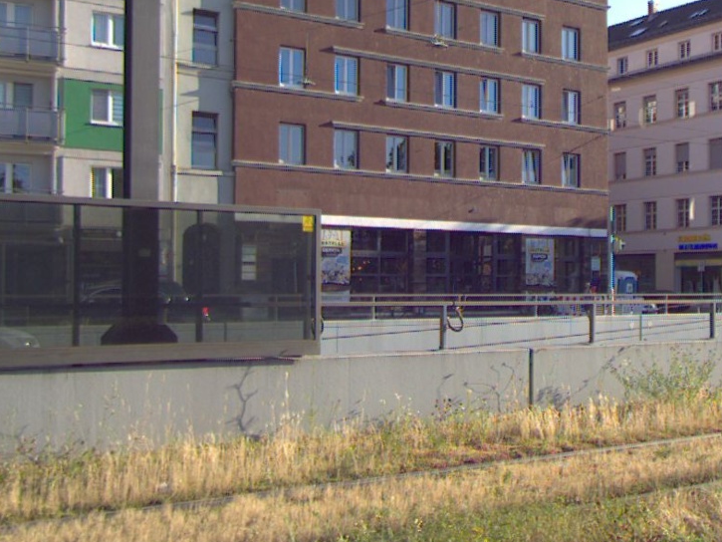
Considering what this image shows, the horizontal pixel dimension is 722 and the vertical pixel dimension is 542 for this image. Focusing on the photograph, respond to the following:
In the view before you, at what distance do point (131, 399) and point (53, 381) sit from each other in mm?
624

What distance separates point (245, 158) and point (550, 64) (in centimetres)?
1737

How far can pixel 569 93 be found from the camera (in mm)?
49607

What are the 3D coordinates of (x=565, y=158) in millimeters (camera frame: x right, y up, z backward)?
(10522, 5503, -49601)

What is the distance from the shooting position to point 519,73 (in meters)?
47.6

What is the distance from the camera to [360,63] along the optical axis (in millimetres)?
43172

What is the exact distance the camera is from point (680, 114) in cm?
6091

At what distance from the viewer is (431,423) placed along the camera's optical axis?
8547 mm

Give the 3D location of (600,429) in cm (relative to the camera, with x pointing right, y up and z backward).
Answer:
(215, -137, -868)

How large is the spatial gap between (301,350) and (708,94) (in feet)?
192

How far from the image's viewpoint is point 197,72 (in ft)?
130

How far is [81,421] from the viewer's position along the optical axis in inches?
302

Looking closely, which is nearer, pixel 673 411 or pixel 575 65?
pixel 673 411

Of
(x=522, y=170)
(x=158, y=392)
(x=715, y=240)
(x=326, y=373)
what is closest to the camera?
(x=158, y=392)

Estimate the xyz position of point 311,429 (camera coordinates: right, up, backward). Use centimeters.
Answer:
(-41, -128, -833)

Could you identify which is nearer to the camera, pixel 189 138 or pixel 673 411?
pixel 673 411

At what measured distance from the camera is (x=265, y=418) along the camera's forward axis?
8.36 metres

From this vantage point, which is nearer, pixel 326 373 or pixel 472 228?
pixel 326 373

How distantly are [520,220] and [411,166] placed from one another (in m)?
6.82

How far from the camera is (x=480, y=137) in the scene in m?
46.7

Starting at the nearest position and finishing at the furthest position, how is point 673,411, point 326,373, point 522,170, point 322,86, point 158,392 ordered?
point 158,392 < point 326,373 < point 673,411 < point 322,86 < point 522,170

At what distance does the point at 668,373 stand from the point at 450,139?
36.1 m

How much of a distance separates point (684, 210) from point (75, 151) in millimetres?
38983
